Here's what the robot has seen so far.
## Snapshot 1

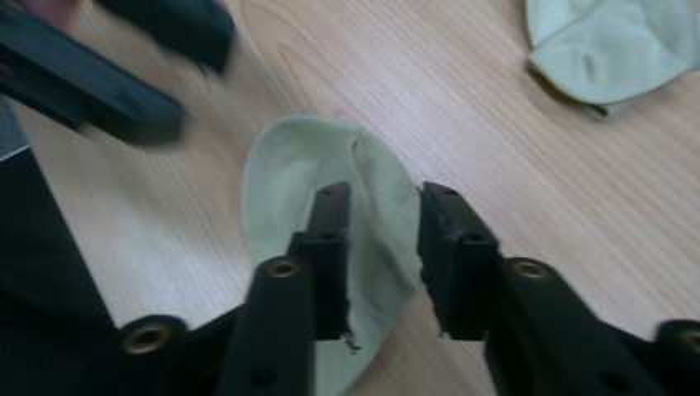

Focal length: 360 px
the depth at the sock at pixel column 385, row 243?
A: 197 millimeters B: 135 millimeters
B
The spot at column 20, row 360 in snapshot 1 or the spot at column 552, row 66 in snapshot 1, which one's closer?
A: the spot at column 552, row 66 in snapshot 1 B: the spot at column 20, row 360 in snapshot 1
B
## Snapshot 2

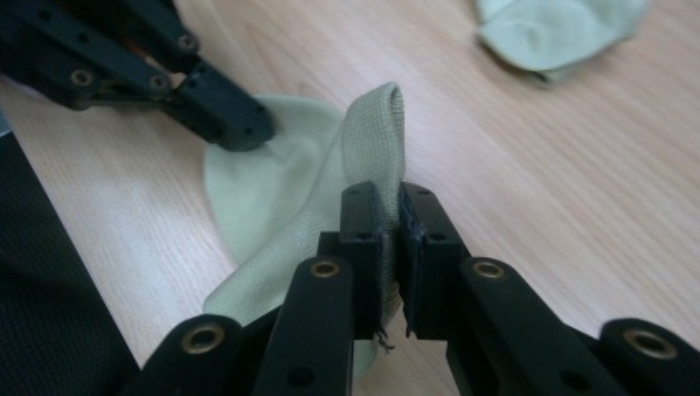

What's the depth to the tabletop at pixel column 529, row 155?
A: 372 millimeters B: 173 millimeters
B
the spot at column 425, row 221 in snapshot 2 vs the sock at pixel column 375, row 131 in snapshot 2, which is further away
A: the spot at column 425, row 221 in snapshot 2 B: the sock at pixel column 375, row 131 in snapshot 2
B
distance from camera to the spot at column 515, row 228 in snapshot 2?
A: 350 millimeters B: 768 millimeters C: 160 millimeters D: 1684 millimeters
C
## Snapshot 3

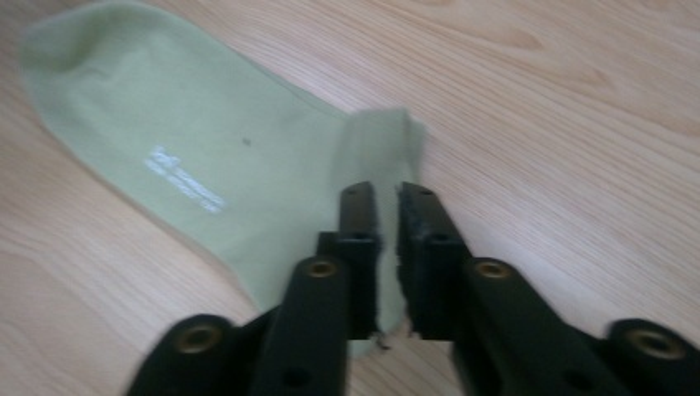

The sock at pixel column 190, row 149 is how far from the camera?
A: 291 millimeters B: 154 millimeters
B
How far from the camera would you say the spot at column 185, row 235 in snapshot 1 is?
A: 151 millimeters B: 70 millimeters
A
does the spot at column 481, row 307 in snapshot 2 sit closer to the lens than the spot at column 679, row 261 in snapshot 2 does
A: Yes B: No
A
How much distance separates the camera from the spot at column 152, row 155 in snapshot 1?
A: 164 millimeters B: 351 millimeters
A
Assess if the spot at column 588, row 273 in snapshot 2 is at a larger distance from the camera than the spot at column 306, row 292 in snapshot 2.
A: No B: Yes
B
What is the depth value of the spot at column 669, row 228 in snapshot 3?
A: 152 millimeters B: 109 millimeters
A
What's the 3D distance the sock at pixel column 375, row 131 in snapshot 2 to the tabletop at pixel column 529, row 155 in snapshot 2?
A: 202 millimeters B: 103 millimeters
B
